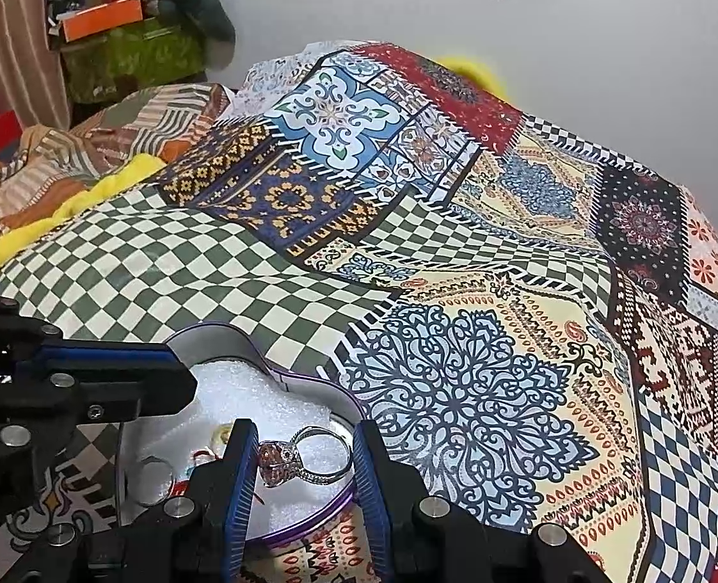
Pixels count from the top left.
**Where along the depth axis is the tin at x=245, y=354, counting from the camera in cm? No need to be exact. Just the number.**
16

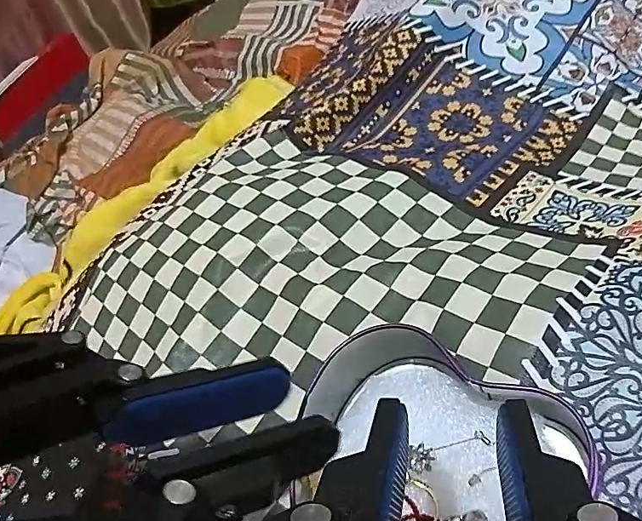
**Where along the depth axis is the spot at pixel x=590, y=306, counting from the camera in cm? No need to be exact. Just the number.**
18

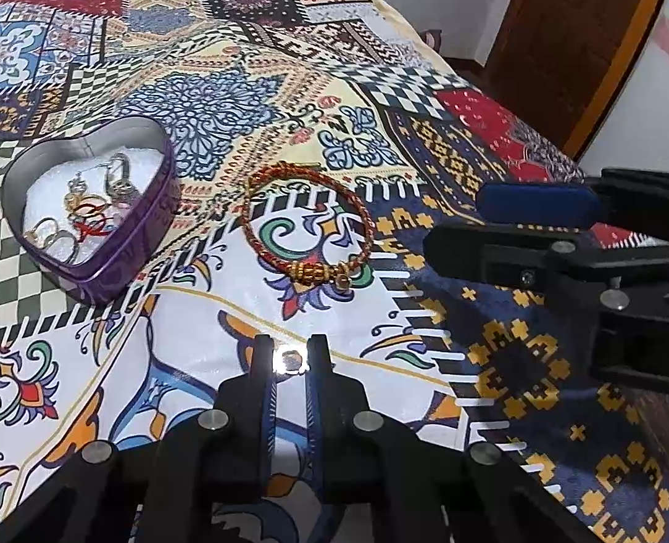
**Where along the depth axis is the spot at pixel x=425, y=330, counting from the camera in cm? No need to be exact. Just the number.**
14

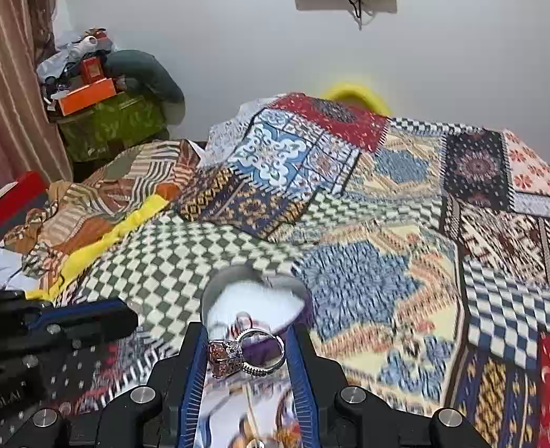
**Where along the depth axis is the spot at pixel x=405, y=84, counting from the camera in cm? No need to be exact. Just the number.**
117

